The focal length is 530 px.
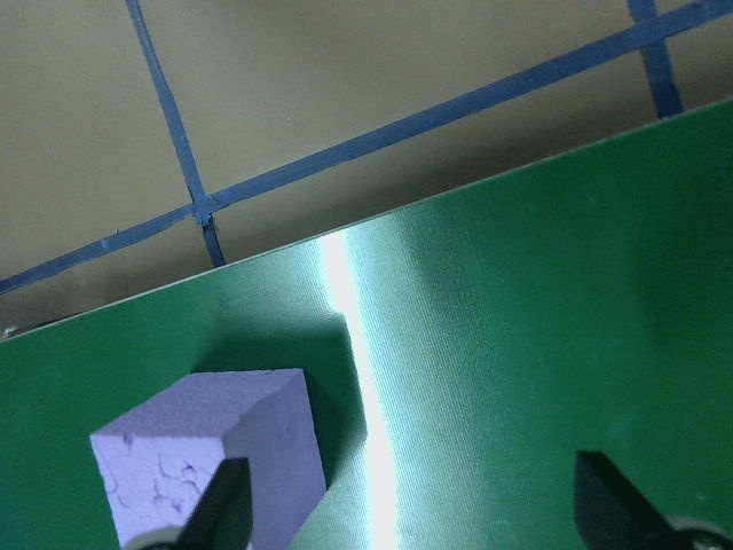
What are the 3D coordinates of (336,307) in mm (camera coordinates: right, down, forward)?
(-14, 13, 213)

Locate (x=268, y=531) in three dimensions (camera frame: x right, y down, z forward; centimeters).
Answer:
(-3.7, 9.2, 19.0)

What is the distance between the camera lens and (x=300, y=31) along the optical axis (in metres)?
0.274

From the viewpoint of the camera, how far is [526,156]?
0.820 feet

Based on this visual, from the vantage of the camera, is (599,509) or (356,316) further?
(356,316)

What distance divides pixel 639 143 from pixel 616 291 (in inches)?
1.94

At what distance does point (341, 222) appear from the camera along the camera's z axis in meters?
0.284

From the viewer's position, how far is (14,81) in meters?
0.338

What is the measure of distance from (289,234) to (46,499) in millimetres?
192

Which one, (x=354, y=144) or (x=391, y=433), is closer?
(x=391, y=433)

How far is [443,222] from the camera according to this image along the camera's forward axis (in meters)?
0.195

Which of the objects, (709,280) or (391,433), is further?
(391,433)

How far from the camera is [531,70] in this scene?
24.3 cm

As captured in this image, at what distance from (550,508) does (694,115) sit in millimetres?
147

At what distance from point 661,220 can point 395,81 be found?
0.475 feet

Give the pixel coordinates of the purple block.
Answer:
[206, 471]

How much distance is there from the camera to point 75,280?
0.349 m

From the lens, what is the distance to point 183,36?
295 mm
